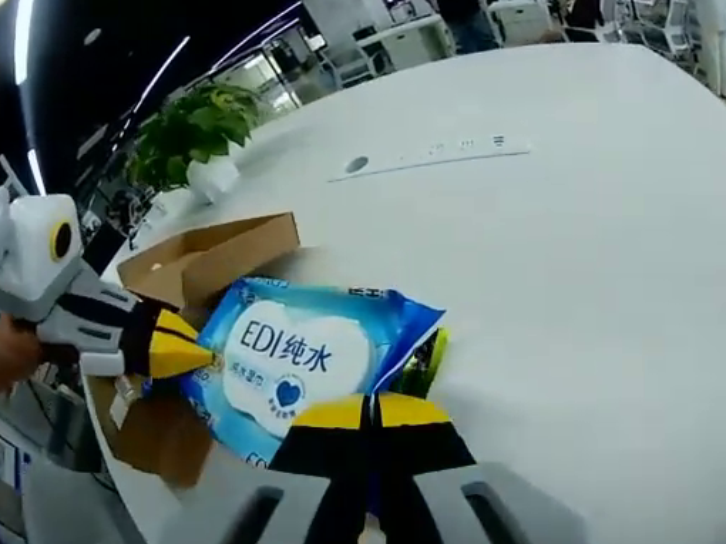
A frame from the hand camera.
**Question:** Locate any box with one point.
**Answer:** [198, 261]

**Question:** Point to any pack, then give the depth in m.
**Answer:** [298, 361], 0.15 m

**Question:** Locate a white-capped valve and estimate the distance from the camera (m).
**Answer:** I can't tell, because I don't see any white-capped valve.

